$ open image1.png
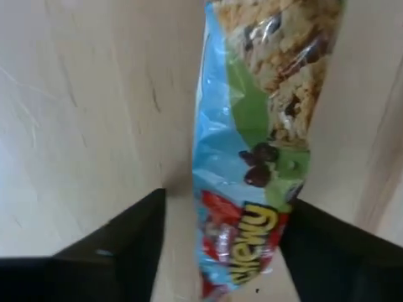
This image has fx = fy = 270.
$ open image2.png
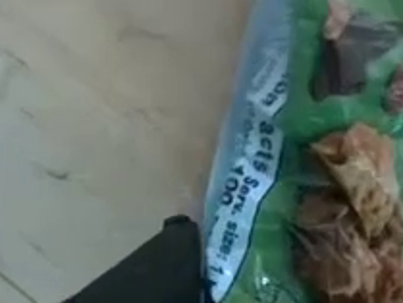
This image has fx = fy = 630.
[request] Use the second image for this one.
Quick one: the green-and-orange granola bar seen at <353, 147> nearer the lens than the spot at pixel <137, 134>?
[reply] Yes.
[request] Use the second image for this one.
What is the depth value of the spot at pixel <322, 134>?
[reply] The depth is 8.6cm.
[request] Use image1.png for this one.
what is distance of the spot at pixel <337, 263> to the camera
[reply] Its depth is about 6.5cm.
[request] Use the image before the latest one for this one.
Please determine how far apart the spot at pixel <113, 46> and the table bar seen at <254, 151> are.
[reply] It comes to 5.6cm.
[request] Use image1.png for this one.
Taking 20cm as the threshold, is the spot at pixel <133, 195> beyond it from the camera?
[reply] No.
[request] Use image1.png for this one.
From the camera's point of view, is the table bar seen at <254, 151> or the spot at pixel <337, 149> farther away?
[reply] The spot at pixel <337, 149>, I'd say.
